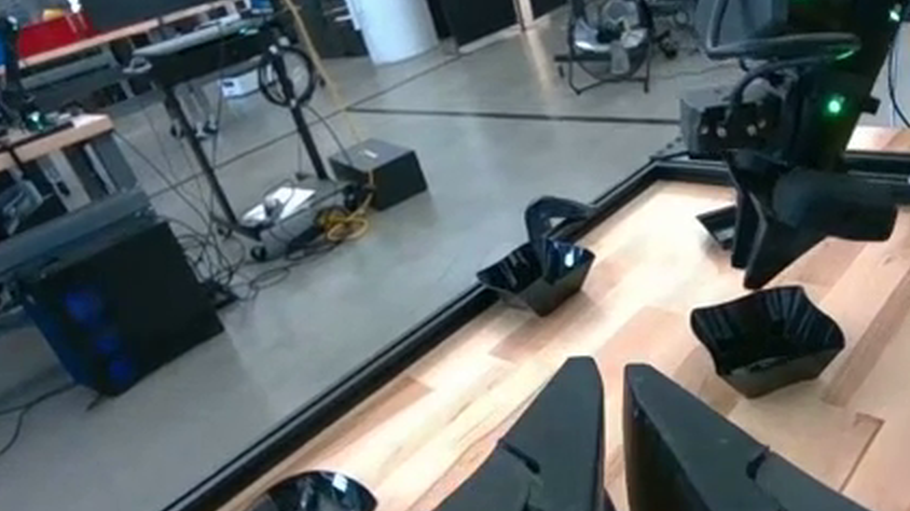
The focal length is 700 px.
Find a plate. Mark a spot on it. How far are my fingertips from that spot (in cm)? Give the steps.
Where the fingertips would meet: pixel (616, 391), depth ≈ 11.0 cm
Plate: pixel (766, 337), depth ≈ 49.6 cm
Ahead = object depth − fingertip depth = 49.6 − 11.0 = 38.6 cm
Right of the fingertips ≈ 14.3 cm
Down from the fingertips ≈ 2.9 cm
Distance = √(ahead² + right² + down²) = √(38.6² + 14.3² + 2.9²) = 41.3 cm
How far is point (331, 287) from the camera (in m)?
2.822
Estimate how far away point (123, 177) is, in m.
2.738
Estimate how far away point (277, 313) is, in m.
2.738
